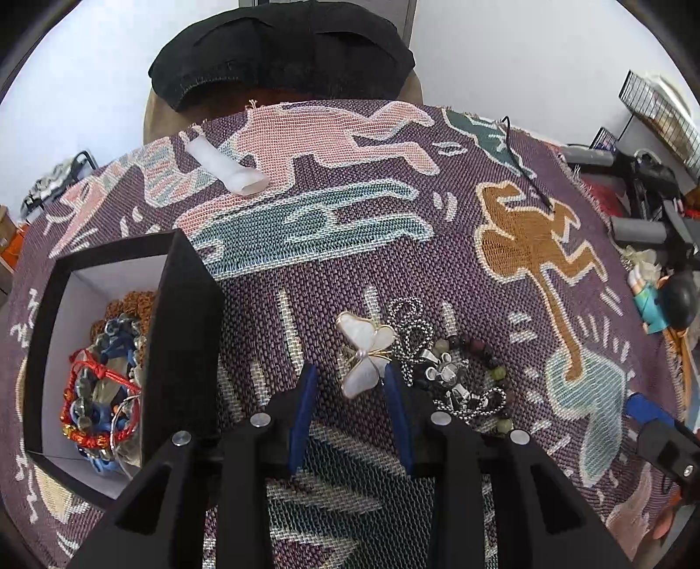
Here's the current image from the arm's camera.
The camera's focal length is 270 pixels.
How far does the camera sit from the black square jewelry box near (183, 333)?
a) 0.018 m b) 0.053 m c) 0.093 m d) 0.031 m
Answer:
c
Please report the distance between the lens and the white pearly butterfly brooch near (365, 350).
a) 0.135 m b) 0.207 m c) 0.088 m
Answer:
a
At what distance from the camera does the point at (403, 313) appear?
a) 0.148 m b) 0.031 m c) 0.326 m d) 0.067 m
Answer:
a
